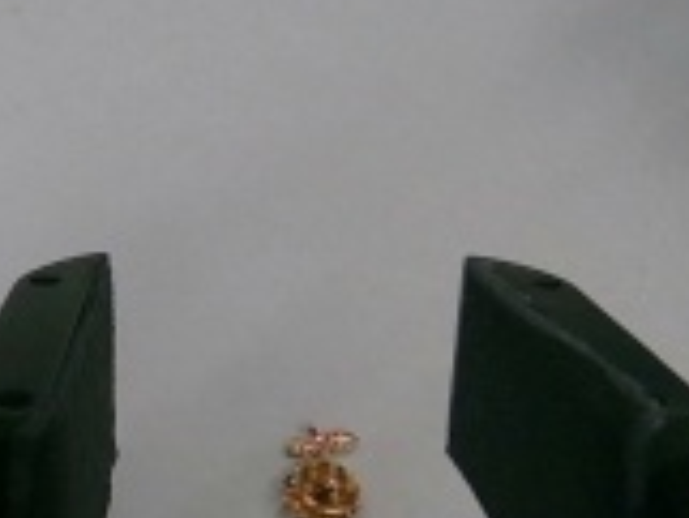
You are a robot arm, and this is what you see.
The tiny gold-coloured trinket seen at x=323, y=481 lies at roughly 7 inches from the camera.
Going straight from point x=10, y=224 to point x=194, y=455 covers 2 inches.
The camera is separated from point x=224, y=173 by 8 inches.
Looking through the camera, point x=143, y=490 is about 6 inches away.
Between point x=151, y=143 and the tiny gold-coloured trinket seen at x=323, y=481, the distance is 3 inches.
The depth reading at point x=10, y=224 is 7 inches.
